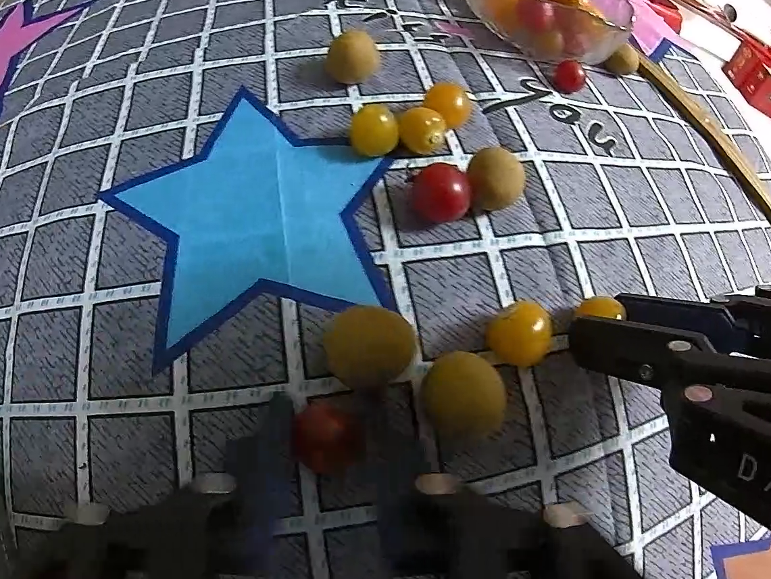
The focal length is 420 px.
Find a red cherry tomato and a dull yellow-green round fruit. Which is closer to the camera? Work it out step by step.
Red cherry tomato: at (441, 187), depth ≈ 13.9 cm
Dull yellow-green round fruit: at (369, 345), depth ≈ 11.6 cm
Compare the depths: 11.6 < 13.9
Answer: dull yellow-green round fruit
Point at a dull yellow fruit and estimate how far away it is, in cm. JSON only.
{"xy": [351, 55], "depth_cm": 16.8}
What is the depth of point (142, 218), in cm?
15.5
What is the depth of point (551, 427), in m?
0.12
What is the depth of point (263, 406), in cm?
12.7
